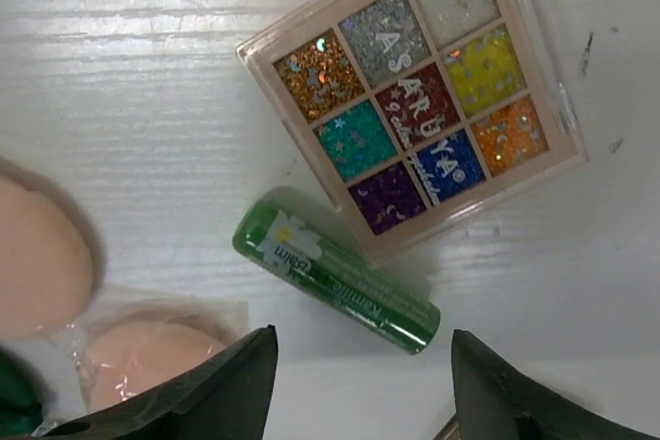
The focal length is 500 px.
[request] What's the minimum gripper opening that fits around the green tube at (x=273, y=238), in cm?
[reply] 1.7
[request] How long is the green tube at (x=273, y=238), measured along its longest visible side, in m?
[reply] 0.068
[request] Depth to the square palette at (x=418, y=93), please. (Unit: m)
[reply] 0.131
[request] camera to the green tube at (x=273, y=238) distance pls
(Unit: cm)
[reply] 13.9
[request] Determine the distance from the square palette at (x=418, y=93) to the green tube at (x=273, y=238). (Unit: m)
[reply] 0.056
